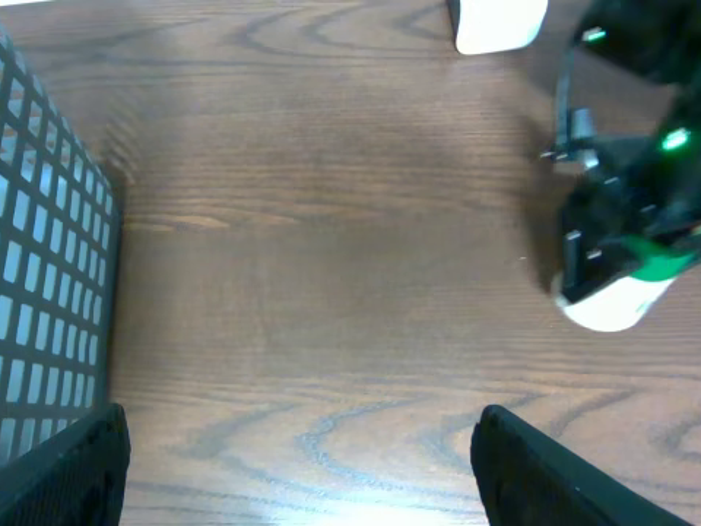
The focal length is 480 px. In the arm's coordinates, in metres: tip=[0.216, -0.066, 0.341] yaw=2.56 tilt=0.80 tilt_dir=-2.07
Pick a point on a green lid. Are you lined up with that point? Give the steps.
Green lid: at (665, 262)
Spot straight below the gripper: (326, 433)
Gap right in the image ≈ 0.231 m
Gap up in the image ≈ 0.110 m
Image right, in the arm's axes = (cos(yaw), sin(yaw)) = (cos(2.56), sin(2.56)) = (-0.836, 0.549)
Image up, in the arm's axes = (-sin(yaw), cos(yaw)) = (-0.549, -0.836)
Move = gap right × image right + gap up × image up = 0.231 × (-0.836, 0.549) + 0.110 × (-0.549, -0.836) = (-0.254, 0.035) m
Target = tip + move = (0.216, -0.066) + (-0.254, 0.035) = (-0.038, -0.031) m
Length of the move = √((-0.254)² + 0.035²) = 0.256 m
Lined up (within 0.02 m)? 0.256 ≥ 0.02, so no
